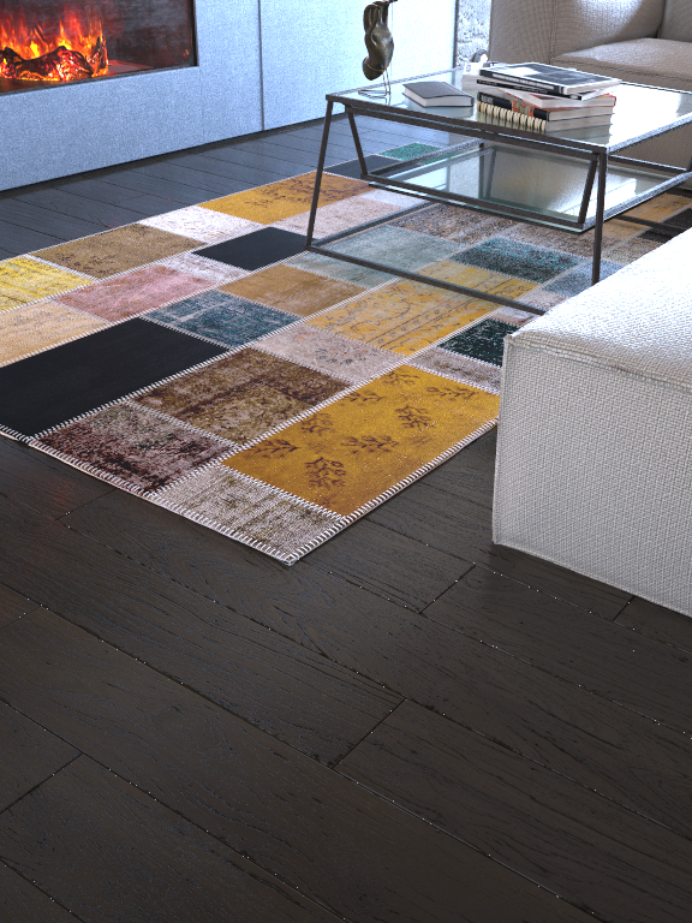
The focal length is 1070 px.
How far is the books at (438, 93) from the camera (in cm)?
260.4
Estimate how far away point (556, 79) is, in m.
2.44
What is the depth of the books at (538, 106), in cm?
246.9
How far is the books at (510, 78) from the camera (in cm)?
284.1
